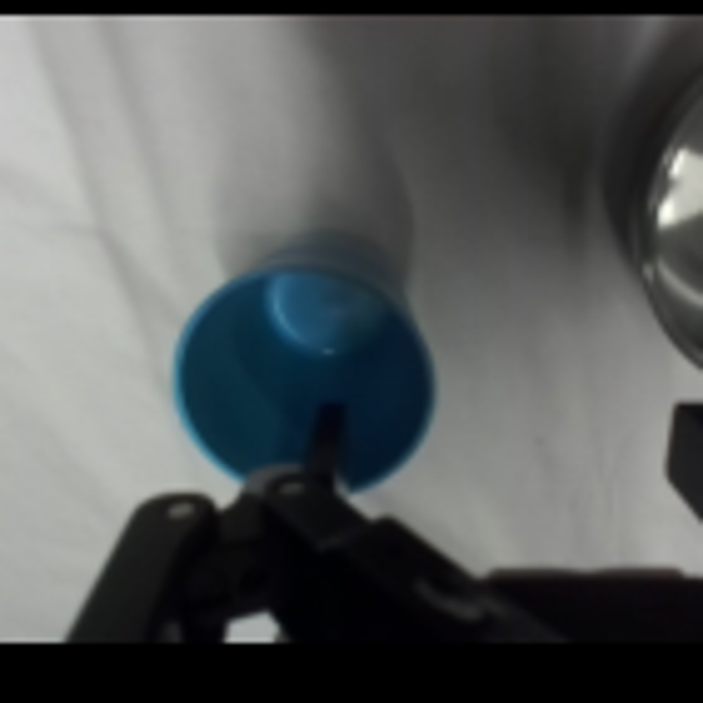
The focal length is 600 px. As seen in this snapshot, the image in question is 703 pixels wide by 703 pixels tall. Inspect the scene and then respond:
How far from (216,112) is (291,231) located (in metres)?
0.052

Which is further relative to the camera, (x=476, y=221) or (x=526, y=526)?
(x=526, y=526)

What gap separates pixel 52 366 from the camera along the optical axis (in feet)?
0.933

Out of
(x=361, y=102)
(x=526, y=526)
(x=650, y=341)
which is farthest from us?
(x=526, y=526)

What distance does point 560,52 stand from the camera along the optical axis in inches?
8.28

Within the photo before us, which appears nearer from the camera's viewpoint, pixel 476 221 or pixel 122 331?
pixel 476 221

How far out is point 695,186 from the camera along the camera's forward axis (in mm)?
223

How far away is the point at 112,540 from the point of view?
0.325 m

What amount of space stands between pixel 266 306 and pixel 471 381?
0.096m

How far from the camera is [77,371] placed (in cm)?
28.4

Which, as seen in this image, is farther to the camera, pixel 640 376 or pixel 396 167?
pixel 640 376

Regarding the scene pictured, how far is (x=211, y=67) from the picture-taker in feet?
0.739

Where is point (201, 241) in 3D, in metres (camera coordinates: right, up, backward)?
(-0.061, 0.045, -0.253)

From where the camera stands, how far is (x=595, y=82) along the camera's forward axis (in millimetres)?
213

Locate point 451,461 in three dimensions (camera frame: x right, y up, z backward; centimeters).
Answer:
(4.8, -5.3, -28.6)

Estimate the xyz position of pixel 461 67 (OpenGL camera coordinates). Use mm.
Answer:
(40, 105, -216)

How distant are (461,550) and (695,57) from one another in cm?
24.3

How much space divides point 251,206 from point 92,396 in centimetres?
12.0

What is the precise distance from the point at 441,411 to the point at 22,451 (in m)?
0.201

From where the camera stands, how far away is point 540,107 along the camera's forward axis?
219mm

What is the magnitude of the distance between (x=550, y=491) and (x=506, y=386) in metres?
0.063

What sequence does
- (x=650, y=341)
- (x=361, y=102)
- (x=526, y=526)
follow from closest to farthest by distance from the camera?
(x=361, y=102) < (x=650, y=341) < (x=526, y=526)

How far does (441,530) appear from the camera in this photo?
0.304 meters
